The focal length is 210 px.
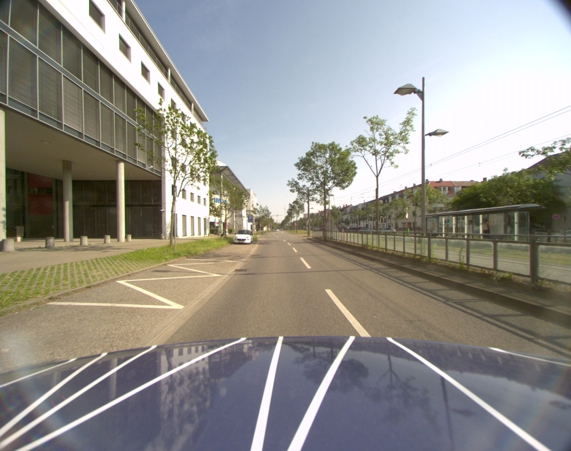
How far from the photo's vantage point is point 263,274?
26.3 ft

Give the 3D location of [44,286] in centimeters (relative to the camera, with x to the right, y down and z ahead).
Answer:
(-615, 157, 521)

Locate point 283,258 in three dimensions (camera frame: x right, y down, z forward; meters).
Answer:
(-0.10, 1.92, 12.25)

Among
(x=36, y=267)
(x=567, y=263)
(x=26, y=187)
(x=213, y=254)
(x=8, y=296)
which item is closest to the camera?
(x=8, y=296)

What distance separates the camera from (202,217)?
3474 centimetres

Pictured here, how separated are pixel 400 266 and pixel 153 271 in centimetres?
927

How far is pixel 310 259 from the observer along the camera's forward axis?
11.2 metres

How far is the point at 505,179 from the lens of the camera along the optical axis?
86.2 ft

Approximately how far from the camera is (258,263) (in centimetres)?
1077

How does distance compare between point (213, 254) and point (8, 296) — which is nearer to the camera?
point (8, 296)

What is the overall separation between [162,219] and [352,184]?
74.9 feet

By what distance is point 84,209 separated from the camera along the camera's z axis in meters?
24.8

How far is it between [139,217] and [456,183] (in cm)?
7340

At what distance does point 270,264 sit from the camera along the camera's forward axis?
33.6 feet

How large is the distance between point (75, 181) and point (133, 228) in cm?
866

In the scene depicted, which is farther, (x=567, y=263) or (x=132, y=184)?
(x=132, y=184)

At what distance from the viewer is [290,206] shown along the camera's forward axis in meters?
64.2

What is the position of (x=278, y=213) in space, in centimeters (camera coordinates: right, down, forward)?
(-236, -364, 6706)

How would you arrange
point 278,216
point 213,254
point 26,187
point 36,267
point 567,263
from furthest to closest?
1. point 278,216
2. point 26,187
3. point 213,254
4. point 567,263
5. point 36,267

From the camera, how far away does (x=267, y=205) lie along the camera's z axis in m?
63.9

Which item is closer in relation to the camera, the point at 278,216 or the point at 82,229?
the point at 82,229

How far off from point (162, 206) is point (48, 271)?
19970 mm

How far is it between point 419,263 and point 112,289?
31.6 ft
